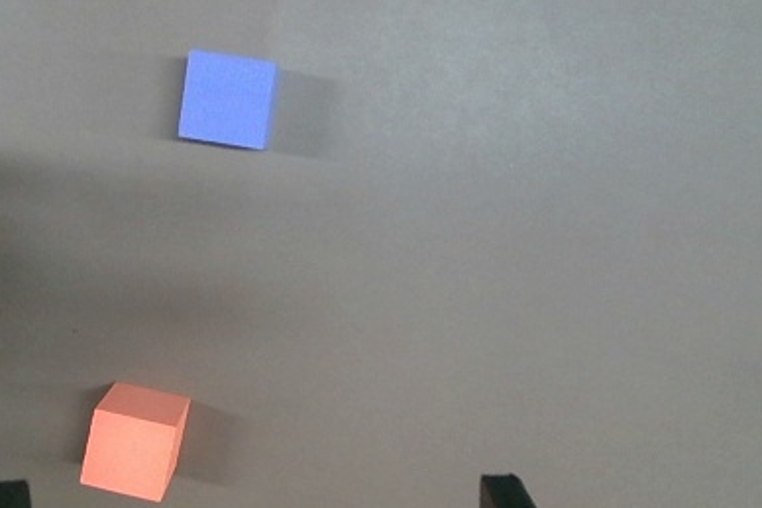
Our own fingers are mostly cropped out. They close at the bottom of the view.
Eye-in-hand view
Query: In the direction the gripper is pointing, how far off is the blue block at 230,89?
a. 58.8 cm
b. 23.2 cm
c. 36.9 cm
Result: c
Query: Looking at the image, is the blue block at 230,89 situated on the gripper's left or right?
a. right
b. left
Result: b
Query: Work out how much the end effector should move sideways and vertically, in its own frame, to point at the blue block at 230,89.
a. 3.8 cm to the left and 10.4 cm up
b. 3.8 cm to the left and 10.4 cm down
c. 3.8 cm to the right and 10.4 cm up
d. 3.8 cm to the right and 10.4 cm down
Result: a
